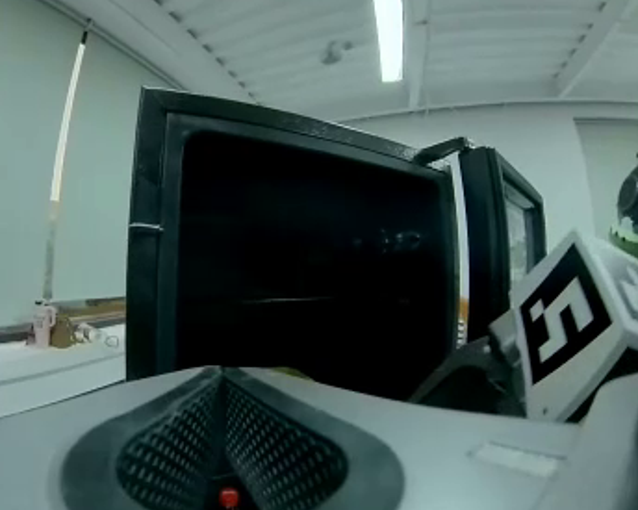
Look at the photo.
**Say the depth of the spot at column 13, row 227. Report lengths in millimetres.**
Roughly 849mm.

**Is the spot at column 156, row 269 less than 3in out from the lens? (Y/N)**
N

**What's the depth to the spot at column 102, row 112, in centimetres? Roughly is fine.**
It's 133cm away.

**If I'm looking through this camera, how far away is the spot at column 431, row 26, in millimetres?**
Approximately 2057mm.

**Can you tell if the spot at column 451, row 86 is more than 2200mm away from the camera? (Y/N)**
Y

